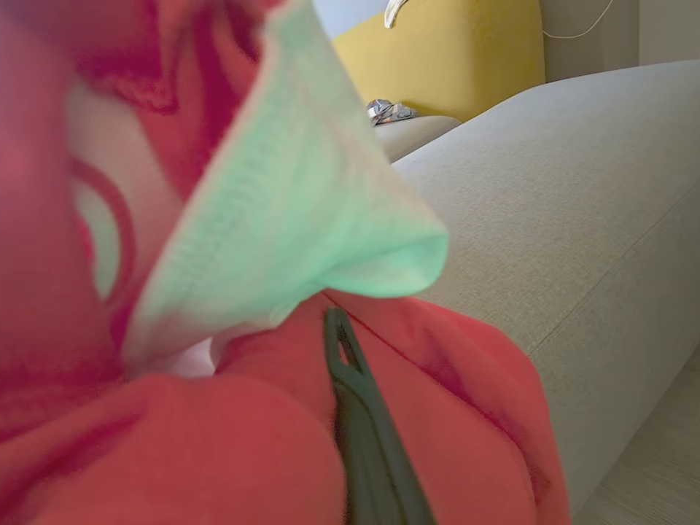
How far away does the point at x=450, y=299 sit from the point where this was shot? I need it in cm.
30.5

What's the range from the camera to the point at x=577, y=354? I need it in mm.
273

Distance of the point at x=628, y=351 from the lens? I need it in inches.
12.1

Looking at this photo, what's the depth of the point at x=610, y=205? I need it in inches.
13.8

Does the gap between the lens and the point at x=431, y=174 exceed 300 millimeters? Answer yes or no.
Yes

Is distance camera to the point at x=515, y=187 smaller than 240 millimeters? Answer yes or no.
No

